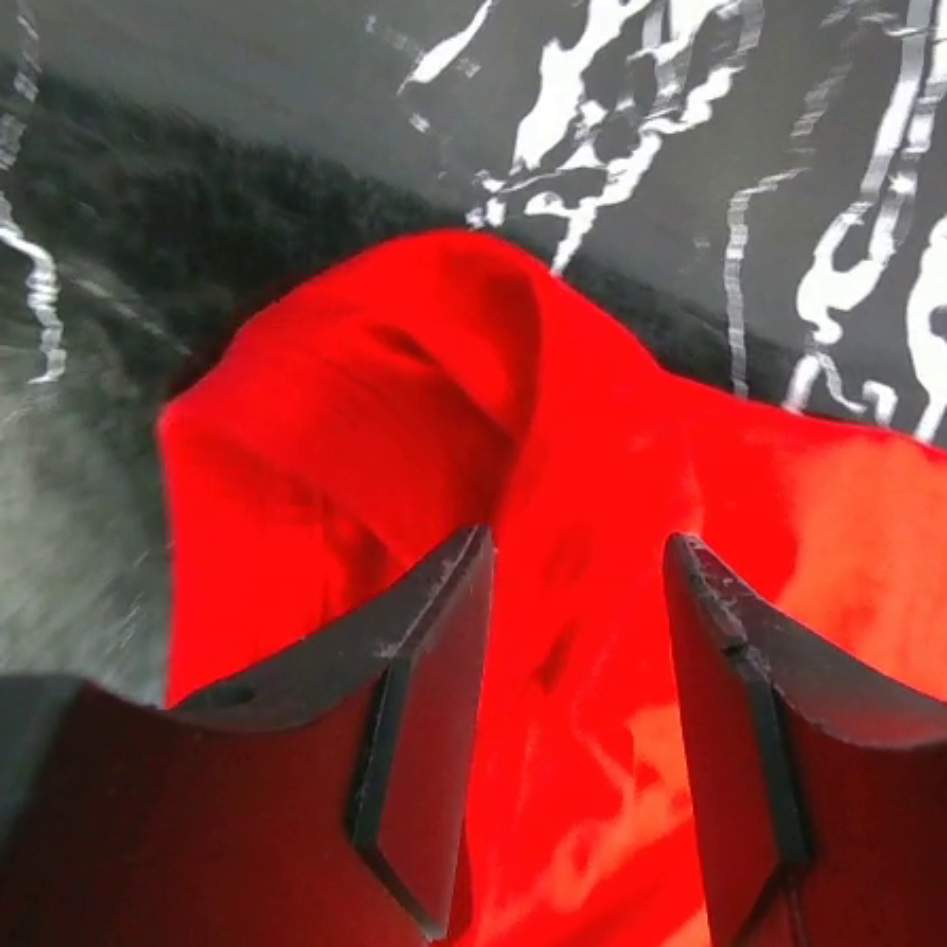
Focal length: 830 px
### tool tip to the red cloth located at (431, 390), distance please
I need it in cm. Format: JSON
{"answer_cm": 4.1}

